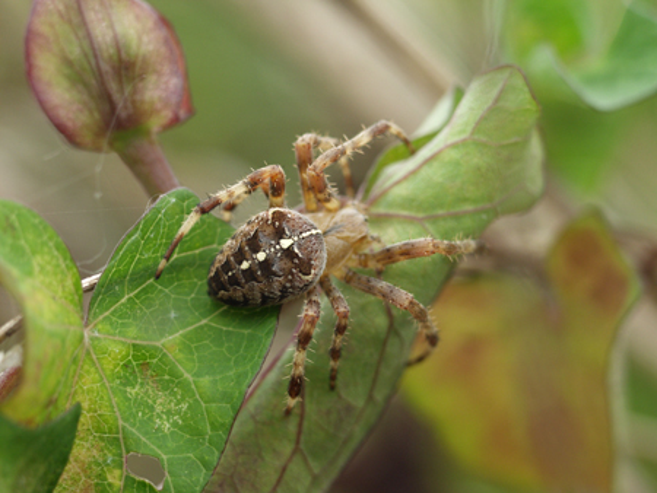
Query: how far between the surface at <625, 95> and the spider @ <313, 247>
Measure in inches.
Result: About 1.3 inches.
Query: Quick check: how far is the surface at <524, 266> from the surface at <406, 333>, in inches?
Result: About 1.0 inches.
Query: Give me the depth of the spider @ <313, 247>. Measure in inches.
Result: About 3.2 inches.
Query: The surface at <524, 266> vs the surface at <101, 327>, which is nearer the lens?
Result: The surface at <101, 327>.
Query: Please tell me the depth of the surface at <406, 333> as seen from the camera. Measure in inches.
Result: About 2.9 inches.
